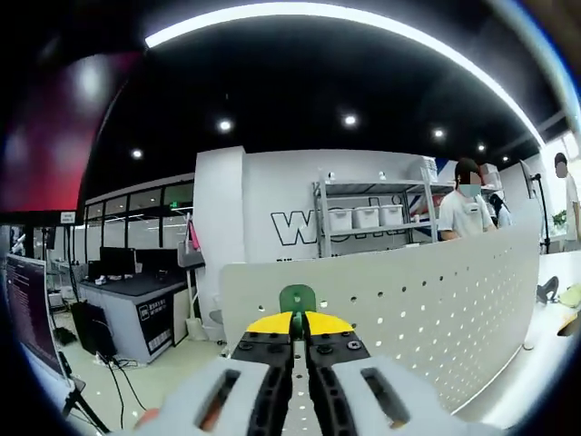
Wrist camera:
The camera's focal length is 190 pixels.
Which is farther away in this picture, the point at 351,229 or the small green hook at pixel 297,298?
The point at 351,229.
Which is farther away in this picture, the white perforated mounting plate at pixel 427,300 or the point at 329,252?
The point at 329,252.
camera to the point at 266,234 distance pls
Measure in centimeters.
258.1 cm.
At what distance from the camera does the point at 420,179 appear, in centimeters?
233.8 cm.
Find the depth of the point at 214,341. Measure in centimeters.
185.5 cm.
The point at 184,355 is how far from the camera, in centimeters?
139.9 cm.
